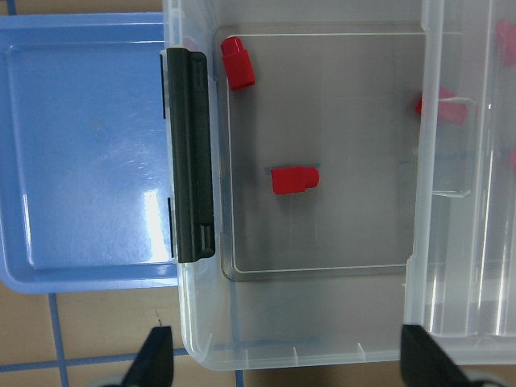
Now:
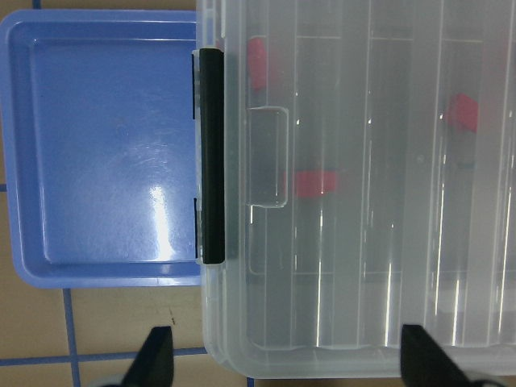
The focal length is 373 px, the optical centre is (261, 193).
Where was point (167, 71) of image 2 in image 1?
[144, 73]
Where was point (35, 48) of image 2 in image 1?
[11, 55]
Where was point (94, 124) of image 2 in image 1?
[73, 128]
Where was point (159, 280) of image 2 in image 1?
[143, 282]
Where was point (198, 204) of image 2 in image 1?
[172, 204]
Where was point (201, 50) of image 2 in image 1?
[168, 50]
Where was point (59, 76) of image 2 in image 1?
[36, 81]
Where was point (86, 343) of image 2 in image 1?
[73, 347]
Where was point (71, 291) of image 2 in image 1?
[56, 296]
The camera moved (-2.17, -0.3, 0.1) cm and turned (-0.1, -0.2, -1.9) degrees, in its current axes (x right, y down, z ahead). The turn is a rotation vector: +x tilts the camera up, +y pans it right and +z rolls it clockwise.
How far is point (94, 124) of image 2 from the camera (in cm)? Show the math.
Match in image 1: (73, 128)
Lens distortion: small
With the camera's turn undone = (73, 128) rotated by (0.1, 0.2, 1.9) degrees = (77, 121)
Parallax in x = 77 − 94 = -17 px
Pixels from centre = 77 − 261 = -184 px
Depth = (focal length × move right − pixels from centre × move ahead) / parallax = (373 × (-2.17) − (-184) × 0.1) / (-17) = (-809.41 − (-18.4)) / (-17) = -791.01 / (-17) = 46.5 cm
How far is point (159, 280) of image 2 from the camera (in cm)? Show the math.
Match in image 1: (143, 282)
Lens distortion: small
With the camera's turn undone = (143, 282) rotated by (0.1, 0.2, 1.9) degrees = (142, 277)
Parallax in x = 142 − 159 = -17 px
Pixels from centre = 142 − 261 = -119 px
Depth = (focal length × move right − pixels from centre × move ahead) / parallax = (373 × (-2.17) − (-119) × 0.1) / (-17) = (-809.41 − (-11.9)) / (-17) = -797.51 / (-17) = 46.9 cm
